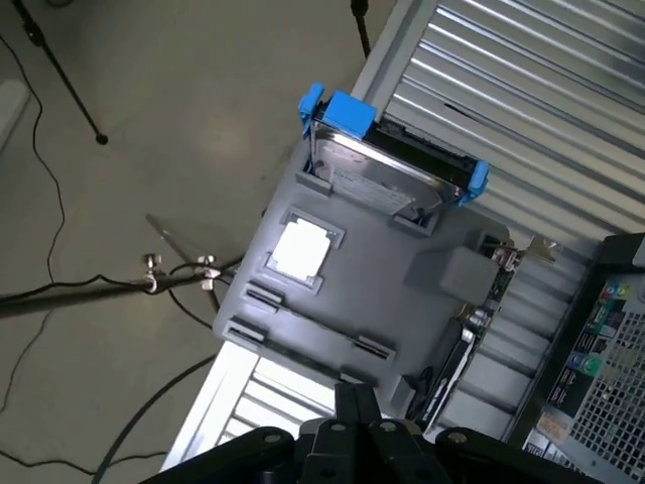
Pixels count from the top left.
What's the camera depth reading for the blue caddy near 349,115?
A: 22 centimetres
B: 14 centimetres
A
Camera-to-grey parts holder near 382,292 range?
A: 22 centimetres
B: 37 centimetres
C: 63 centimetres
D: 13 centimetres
B
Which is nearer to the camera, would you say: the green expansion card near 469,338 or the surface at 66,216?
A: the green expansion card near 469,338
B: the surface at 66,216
A
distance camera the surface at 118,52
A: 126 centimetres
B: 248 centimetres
A
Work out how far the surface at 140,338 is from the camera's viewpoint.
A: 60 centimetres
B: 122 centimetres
B
